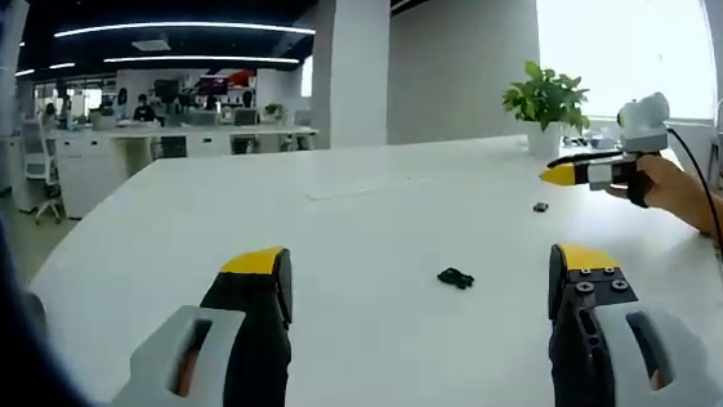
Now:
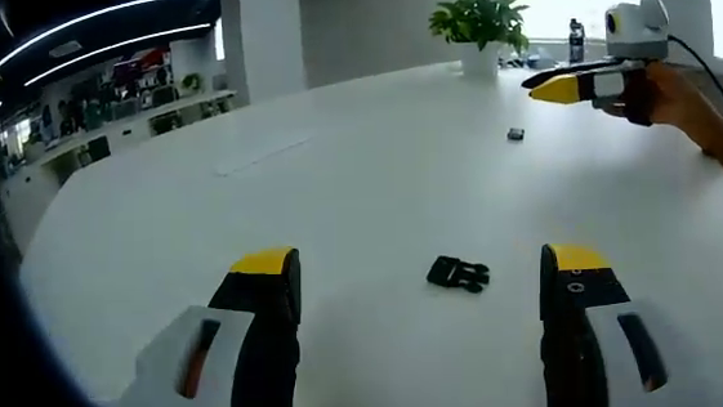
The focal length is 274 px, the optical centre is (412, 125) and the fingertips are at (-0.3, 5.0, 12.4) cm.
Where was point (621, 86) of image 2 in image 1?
[610, 176]
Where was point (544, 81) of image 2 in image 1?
[553, 167]
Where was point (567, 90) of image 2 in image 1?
[566, 176]
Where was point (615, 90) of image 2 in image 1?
[604, 179]
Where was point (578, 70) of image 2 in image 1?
[583, 159]
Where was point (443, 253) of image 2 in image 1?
[453, 267]
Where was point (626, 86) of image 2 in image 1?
[616, 176]
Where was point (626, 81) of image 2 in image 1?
[617, 172]
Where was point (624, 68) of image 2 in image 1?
[616, 161]
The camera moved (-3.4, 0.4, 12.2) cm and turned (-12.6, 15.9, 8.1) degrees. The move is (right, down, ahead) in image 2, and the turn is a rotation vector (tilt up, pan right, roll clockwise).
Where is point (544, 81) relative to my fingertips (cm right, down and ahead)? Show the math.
In image 1: (553, 167)
Lens distortion: too large to triangulate
Depth ≈ 25.5 cm
Right of the camera ≈ 13.5 cm
Down from the camera ≈ -4.5 cm
From the fingertips = (right, down, depth) - fingertips = (13.5, -4.5, 25.5) - (-0.3, 5.0, 12.4) = (13.8, -9.5, 13.1) cm
Between the fingers? no
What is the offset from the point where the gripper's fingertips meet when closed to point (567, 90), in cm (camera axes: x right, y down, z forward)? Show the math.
In image 1: (566, 176)
Lens distortion: too large to triangulate
Depth ≈ 23.2 cm
Right of the camera ≈ 15.0 cm
Down from the camera ≈ -3.4 cm
From the fingertips = (right, down, depth) - fingertips = (15.0, -3.4, 23.2) - (-0.3, 5.0, 12.4) = (15.3, -8.4, 10.8) cm
Between the fingers? no
